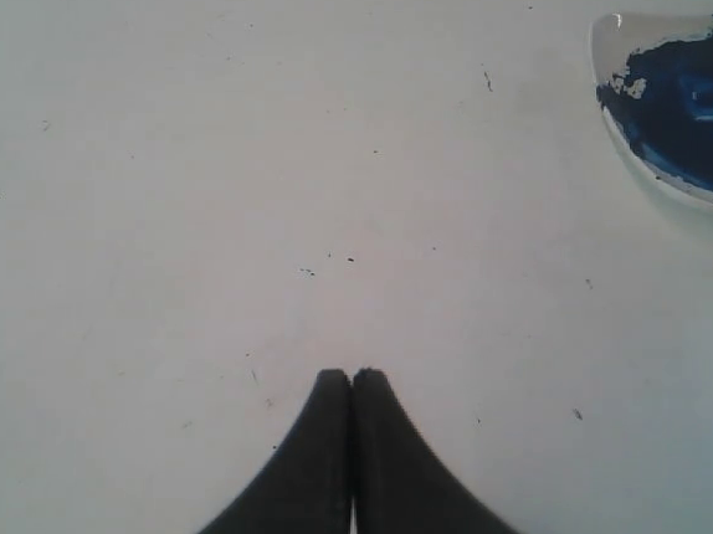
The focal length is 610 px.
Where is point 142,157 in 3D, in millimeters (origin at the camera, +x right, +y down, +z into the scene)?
(-136, -70, 386)

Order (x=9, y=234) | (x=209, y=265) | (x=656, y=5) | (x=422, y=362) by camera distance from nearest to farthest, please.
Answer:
(x=422, y=362)
(x=209, y=265)
(x=9, y=234)
(x=656, y=5)

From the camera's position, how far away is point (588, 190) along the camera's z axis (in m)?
0.345

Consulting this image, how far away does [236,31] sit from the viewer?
1.629 feet

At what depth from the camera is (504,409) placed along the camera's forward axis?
251 mm

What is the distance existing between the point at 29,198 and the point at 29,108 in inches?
4.25

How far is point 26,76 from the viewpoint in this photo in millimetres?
466

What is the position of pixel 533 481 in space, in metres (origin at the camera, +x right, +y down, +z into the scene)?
(0.065, 0.078, 0.229)

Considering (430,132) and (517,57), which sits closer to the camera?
(430,132)

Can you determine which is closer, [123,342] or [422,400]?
[422,400]

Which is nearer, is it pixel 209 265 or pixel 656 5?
pixel 209 265

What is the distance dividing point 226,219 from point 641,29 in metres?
0.325

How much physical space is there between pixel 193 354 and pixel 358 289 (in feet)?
0.273

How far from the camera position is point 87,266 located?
32.0 cm

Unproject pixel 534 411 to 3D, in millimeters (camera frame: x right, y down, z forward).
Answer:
(71, 58, 250)

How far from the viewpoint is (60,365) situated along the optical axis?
0.275m

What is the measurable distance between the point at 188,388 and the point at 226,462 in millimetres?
41

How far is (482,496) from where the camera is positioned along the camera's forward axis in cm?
22.6

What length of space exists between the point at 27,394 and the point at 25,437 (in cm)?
2.2

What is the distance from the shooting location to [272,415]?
0.829ft

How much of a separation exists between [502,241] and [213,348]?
15.6 cm

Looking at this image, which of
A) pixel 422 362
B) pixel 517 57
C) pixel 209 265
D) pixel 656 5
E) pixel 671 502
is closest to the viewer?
pixel 671 502

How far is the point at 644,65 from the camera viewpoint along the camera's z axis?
16.58 inches
